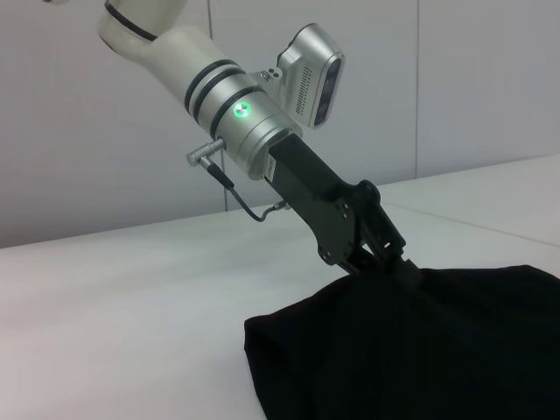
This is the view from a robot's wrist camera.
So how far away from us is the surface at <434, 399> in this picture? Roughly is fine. Depth: 31 cm.
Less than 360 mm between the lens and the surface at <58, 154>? No.
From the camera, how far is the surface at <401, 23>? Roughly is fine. Roughly 92 cm from the viewpoint.
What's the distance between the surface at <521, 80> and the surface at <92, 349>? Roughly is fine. I'd say 98 cm.
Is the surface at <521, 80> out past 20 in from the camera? Yes.
